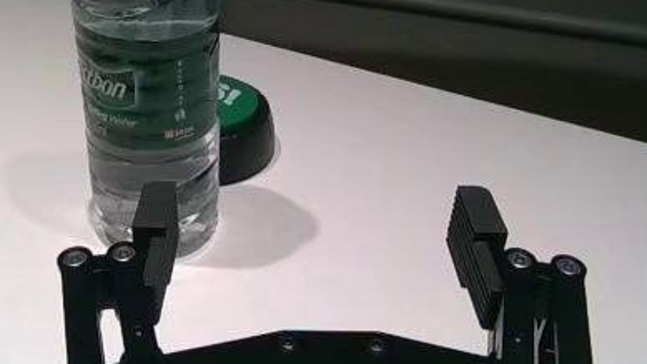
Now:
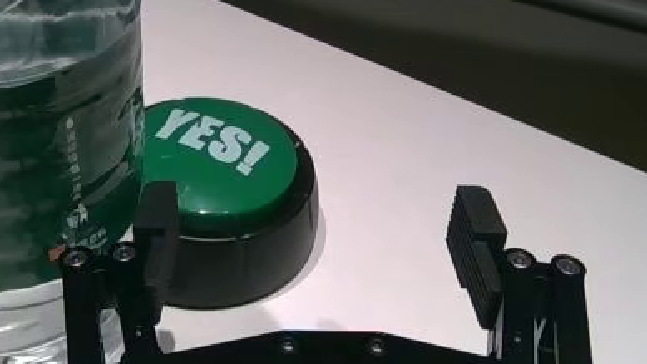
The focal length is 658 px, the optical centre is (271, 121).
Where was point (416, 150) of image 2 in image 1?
[344, 97]
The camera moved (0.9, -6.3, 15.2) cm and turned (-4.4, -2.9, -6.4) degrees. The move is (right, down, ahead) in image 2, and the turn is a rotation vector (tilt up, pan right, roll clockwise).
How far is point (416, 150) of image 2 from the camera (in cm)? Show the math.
In image 1: (344, 97)
Lens distortion: small
Without the rotation = (344, 97) rotated by (4.4, 2.9, 6.4) degrees = (383, 56)
Shift in y = 56 - 150 = -94 px
Pixels from centre = 56 - 121 = -65 px
Depth = (focal length · move down - pixels from centre · move ahead) / shift = (658 · (-6.3) - (-65) · 15.2) / (-94) = (-4145.4 - (-988)) / (-94) = -3157.4 / (-94) = 33.6 cm
